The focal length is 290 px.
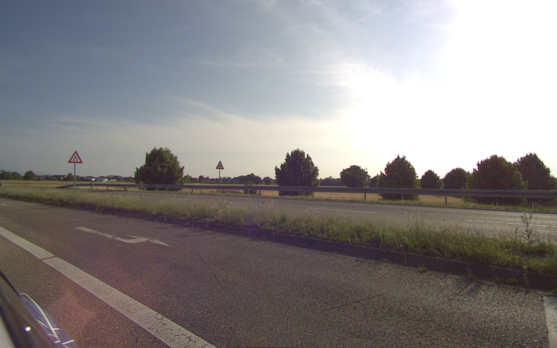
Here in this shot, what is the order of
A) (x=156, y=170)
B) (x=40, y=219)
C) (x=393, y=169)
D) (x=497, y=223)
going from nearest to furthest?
(x=497, y=223)
(x=40, y=219)
(x=393, y=169)
(x=156, y=170)

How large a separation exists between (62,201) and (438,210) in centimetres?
1917

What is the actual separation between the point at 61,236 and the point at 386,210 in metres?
11.0

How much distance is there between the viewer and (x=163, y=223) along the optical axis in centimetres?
929

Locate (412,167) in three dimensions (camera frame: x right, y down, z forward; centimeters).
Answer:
(1557, -59, 3257)

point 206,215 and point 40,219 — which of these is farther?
point 40,219

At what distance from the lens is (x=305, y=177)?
1222 inches

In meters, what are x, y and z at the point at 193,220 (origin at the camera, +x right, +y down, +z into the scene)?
(-2.47, 1.41, 8.86)

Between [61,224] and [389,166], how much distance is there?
30502 millimetres

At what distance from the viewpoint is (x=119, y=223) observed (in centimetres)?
957

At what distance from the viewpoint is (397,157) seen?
3275cm

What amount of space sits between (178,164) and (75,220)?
26982 mm

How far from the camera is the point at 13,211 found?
1384cm

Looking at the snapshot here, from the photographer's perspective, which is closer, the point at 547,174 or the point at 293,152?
the point at 293,152

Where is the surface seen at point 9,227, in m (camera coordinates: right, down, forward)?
(-8.34, 1.67, 9.12)

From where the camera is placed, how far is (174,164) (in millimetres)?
36371

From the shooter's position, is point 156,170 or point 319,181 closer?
point 319,181

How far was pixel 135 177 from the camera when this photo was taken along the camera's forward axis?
114 feet

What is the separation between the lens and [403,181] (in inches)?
1214

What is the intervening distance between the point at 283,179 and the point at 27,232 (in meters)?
23.4

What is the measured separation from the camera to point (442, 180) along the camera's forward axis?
258 ft

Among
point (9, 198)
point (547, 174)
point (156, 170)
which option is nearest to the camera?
point (9, 198)

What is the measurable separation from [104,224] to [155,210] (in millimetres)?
1590
